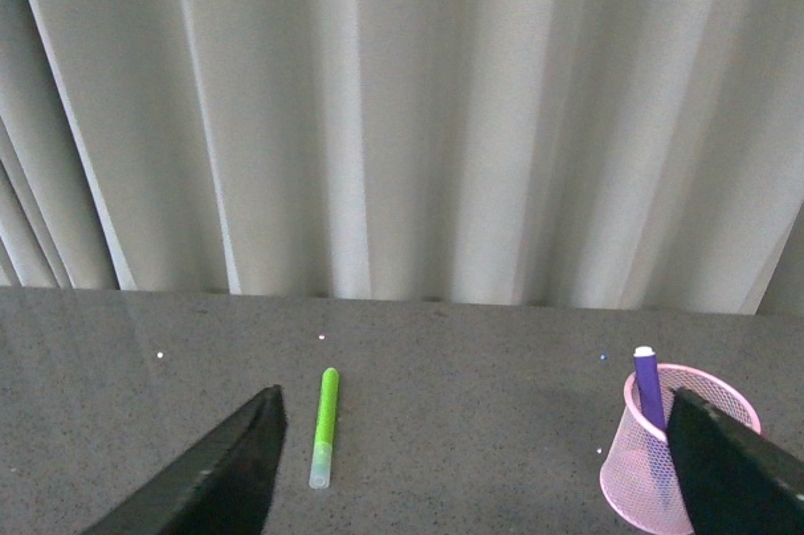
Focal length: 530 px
**Question:** How far forward is the purple pen, measured from the fingertips along where the gripper points in millimetres? Answer in JSON.
**Answer:** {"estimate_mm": 230}

**Question:** Please say if the purple pen is on the left or right of the tool. Answer in JSON.
**Answer:** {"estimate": "right"}

